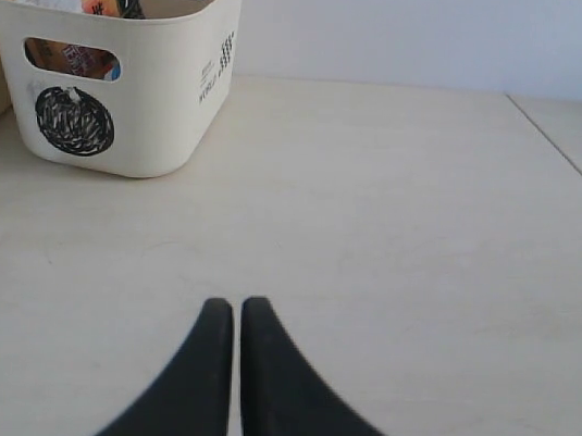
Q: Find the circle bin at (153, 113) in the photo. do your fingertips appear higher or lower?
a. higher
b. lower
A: b. lower
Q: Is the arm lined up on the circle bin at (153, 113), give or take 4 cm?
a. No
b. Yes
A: a. No
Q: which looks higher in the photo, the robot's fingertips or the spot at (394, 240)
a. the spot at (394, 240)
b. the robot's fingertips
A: a. the spot at (394, 240)
